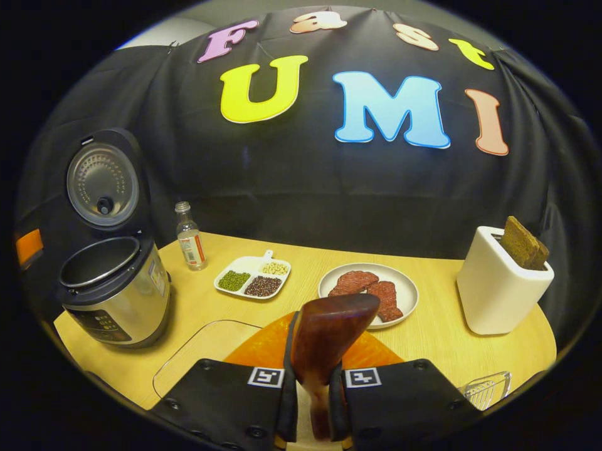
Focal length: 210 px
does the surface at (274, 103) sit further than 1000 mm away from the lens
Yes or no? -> no
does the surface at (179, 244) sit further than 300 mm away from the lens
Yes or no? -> yes
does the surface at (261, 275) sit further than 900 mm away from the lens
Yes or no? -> no
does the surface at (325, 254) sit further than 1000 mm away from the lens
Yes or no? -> no
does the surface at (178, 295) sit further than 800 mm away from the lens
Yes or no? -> no
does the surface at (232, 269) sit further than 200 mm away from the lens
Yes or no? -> yes
